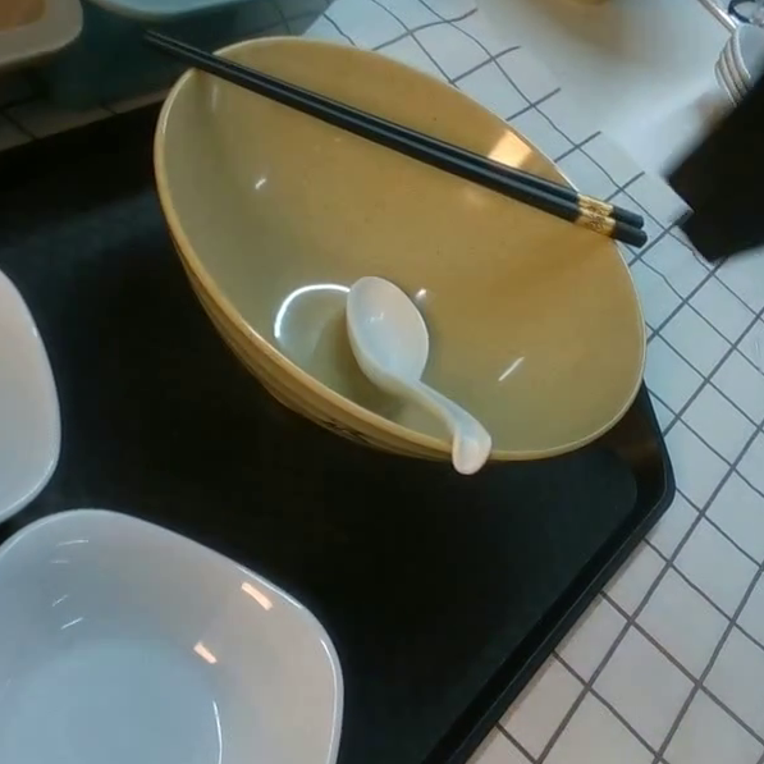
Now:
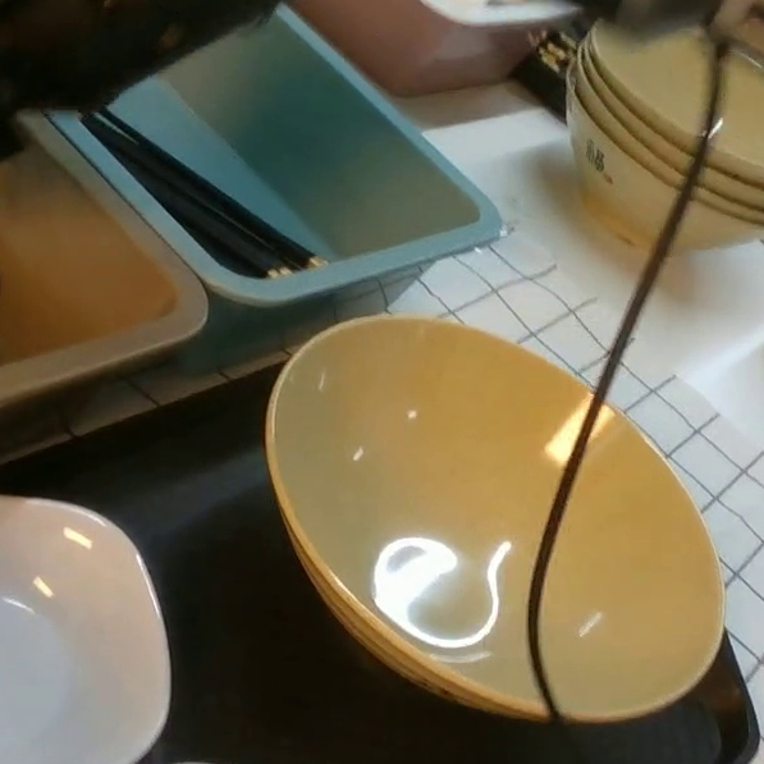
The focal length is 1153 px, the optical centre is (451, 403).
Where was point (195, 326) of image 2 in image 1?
[68, 36]
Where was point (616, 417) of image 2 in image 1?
[542, 168]
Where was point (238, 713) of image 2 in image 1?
[138, 462]
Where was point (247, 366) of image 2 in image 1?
[135, 101]
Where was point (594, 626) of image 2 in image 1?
[513, 371]
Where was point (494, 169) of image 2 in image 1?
out of view
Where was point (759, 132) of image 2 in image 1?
out of view
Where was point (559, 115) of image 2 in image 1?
out of view
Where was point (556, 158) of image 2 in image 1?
out of view
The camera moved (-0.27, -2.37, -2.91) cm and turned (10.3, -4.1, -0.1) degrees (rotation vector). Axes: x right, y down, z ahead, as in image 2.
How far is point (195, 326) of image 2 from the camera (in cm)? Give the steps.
Same point in image 1: (68, 36)
Lens distortion: small
Corrected for the turn = (68, 36) rotated by (-10.3, 4.1, 0.1) degrees = (171, 259)
Disparity in y = 259 − 326 = -67 px
Pixels from centre = 259 − 403 = -144 px
Depth = (focal length × move down − pixels from centre × move ahead) ÷ disparity = (1153 × (-2.37) − (-144) × (-2.91)) ÷ (-67) = (-2732.61 − 419.04) ÷ (-67) = -3151.65 ÷ (-67) = 47.0 cm
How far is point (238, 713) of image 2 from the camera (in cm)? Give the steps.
Same point in image 1: (138, 462)
Lens distortion: small
Corrected for the turn = (138, 462) rotated by (-10.3, 4.1, 0.1) degrees = (218, 671)
Disparity in y = 671 − 713 = -42 px
Pixels from centre = 671 − 403 = 268 px
Depth = (focal length × move down − pixels from centre × move ahead) ÷ disparity = (1153 × (-2.37) − 268 × (-2.91)) ÷ (-42) = (-2732.61 − (-779.88)) ÷ (-42) = -1952.73 ÷ (-42) = 46.5 cm
